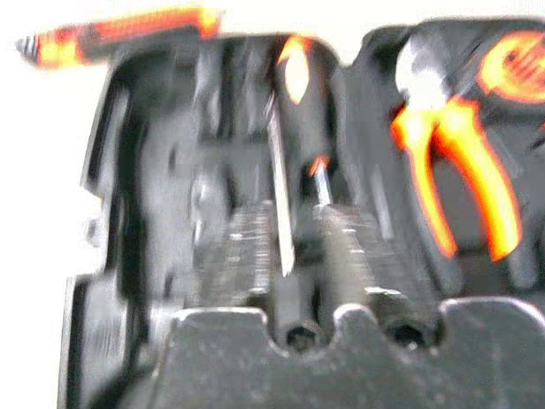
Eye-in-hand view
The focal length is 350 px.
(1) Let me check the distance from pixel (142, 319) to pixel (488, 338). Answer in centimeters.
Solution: ~14.0 cm
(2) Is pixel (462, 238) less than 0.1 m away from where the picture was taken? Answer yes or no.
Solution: No
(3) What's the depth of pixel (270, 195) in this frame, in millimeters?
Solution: 179 mm or so.
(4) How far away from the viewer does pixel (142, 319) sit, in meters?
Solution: 0.155 m or so.
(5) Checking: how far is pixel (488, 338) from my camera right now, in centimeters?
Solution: About 5.5 cm from the camera.
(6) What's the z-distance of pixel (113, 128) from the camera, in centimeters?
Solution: I'd estimate 18.5 cm.
